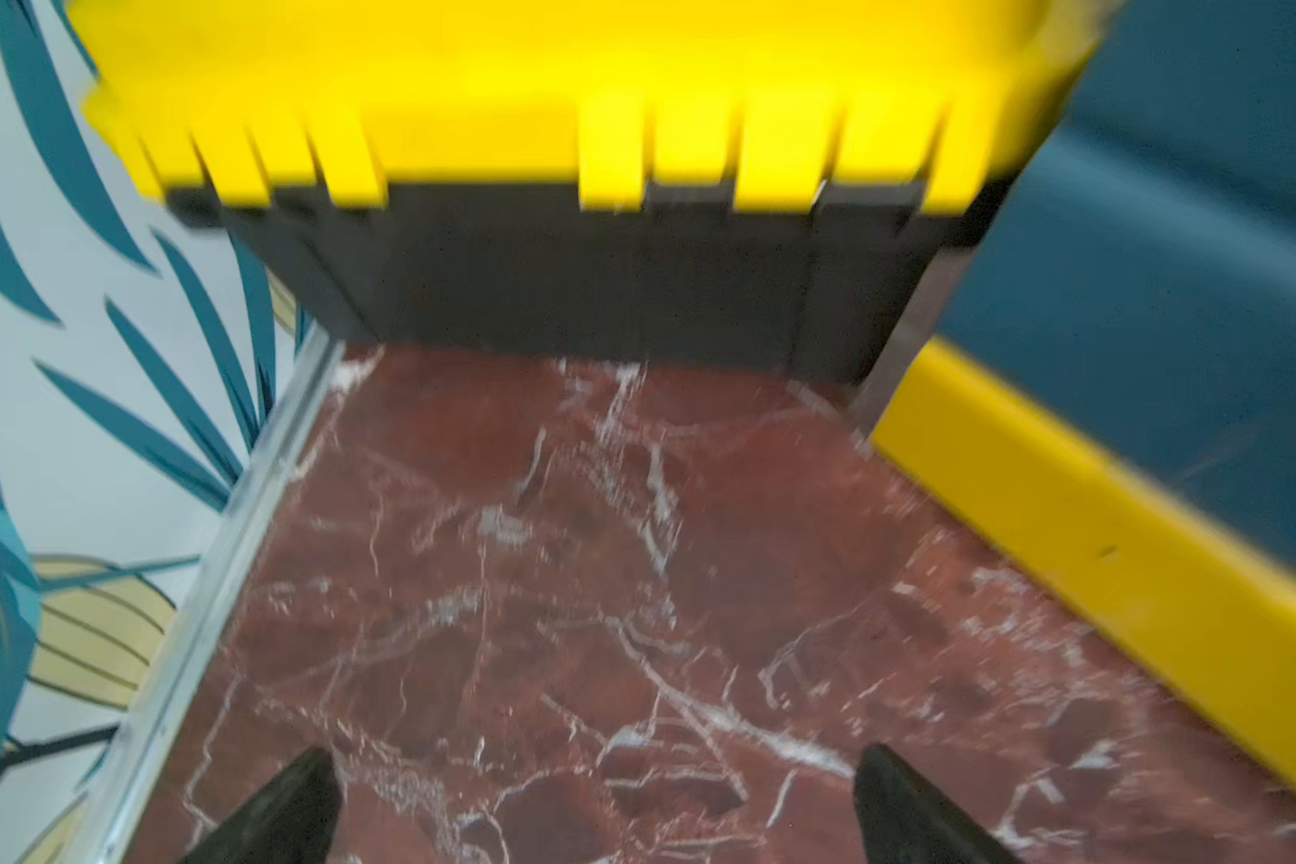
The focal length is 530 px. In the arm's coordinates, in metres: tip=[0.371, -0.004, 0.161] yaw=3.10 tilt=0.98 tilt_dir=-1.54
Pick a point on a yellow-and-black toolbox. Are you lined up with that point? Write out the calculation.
Yellow-and-black toolbox: at (572, 122)
Spot straight below the gripper: (631, 775)
Offset right in the image: about -0.004 m
Offset up in the image: about 0.170 m
Image right, in the arm's axes = (cos(yaw), sin(yaw)) = (cos(3.10), sin(3.10)) = (-0.999, 0.042)
Image up, in the arm's axes = (-sin(yaw), cos(yaw)) = (-0.042, -0.999)
Move = offset right * image right + offset up * image up = -0.004 * (-0.999, 0.042) + 0.170 * (-0.042, -0.999) = (-0.003, -0.170) m
New position = tip + move = (0.371, -0.004) + (-0.003, -0.170) = (0.368, -0.174) m
Length of the move = sqrt((-0.003)^2 + (-0.170)^2) = 0.170 m
Lined up (within 0.02 m)? 0.170 >= 0.02, so no
